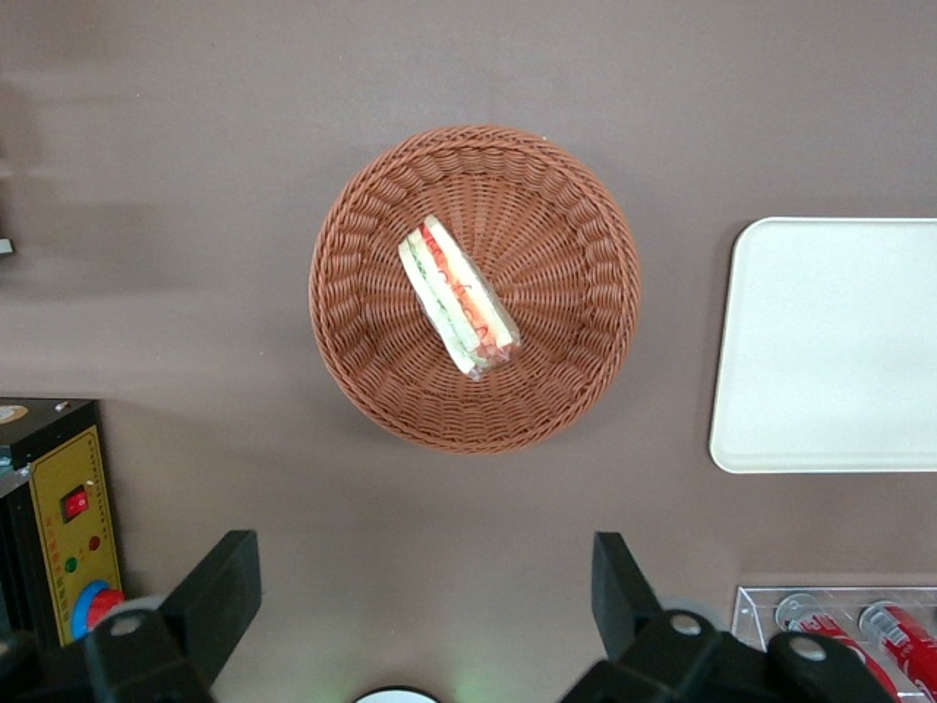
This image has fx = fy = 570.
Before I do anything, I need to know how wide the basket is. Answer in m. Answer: The basket is roughly 0.292 metres across.
